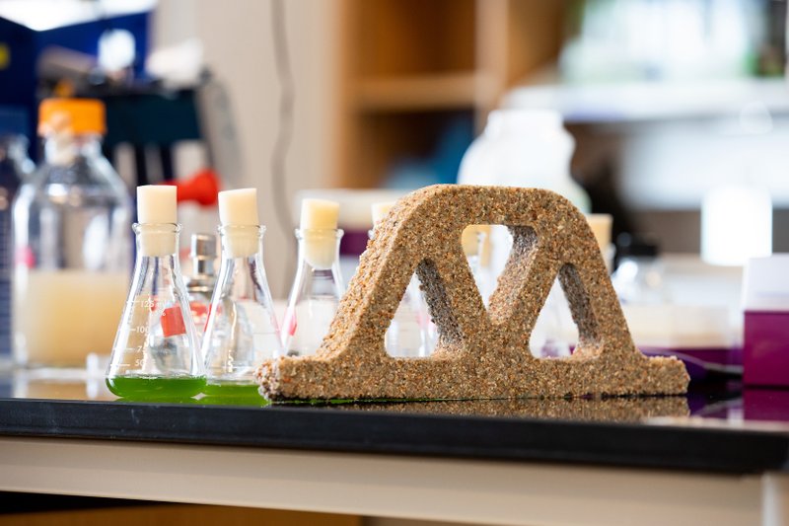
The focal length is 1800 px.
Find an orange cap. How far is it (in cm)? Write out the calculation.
Position in the image: (71, 115)
Edges: (38, 115), (105, 117)
Span in pixels = √((105 - 38)² + (117 - 115)²) = 67 px
Real span ≈ 5.9 cm
Depth = focal length × real span / span in pixels = 1800 × 5.9 / 67 = 158.5 cm
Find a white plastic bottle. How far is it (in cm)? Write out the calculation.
Position in the image: (525, 167)
Edges: (517, 110), (538, 354)
Span in pixels = √((538 - 517)² + (354 - 110)²) = 245 px
Real span ≈ 22.2 cm
Depth = focal length × real span / span in pixels = 1800 × 22.2 / 245 = 163.1 cm
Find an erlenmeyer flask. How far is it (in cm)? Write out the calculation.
Position in the image: (156, 313)
Edges: (156, 396), (158, 187)
Span in pixels = √((158 - 156)² + (396 - 187)²) = 209 px
Real span ≈ 13.7 cm
Depth = focal length × real span / span in pixels = 1800 × 13.7 / 209 = 118.0 cm
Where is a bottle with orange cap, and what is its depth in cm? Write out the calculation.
Position in the image: (70, 241)
Edges: (62, 365), (78, 99)
Span in pixels = √((78 - 62)² + (365 - 99)²) = 266 px
Real span ≈ 24.1 cm
Depth = focal length × real span / span in pixels = 1800 × 24.1 / 266 = 163.1 cm
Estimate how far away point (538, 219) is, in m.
1.174
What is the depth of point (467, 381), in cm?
114.7
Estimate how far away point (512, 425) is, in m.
1.019
